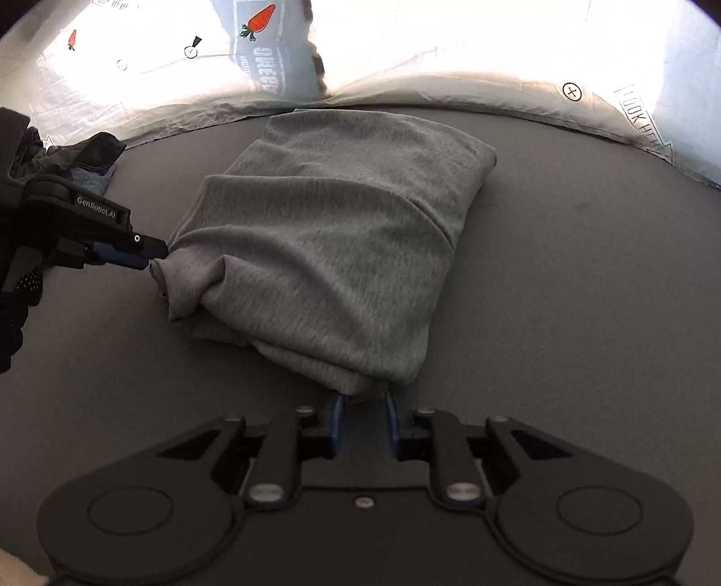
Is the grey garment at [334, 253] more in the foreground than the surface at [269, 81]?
yes

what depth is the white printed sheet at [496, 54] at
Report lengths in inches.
The white printed sheet at [496, 54] sits about 13.0 inches away.

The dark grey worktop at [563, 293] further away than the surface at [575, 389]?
yes

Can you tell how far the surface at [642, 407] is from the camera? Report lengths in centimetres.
Looks like 15.3 centimetres.

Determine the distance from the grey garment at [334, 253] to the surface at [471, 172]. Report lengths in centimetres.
Close to 14.8 centimetres.

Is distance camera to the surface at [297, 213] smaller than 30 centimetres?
yes

